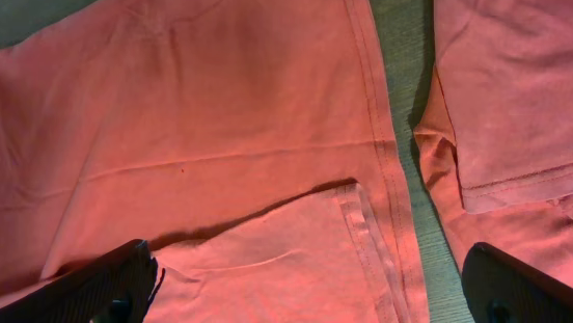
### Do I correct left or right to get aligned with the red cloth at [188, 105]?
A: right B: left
B

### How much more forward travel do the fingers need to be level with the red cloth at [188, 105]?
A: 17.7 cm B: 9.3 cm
A

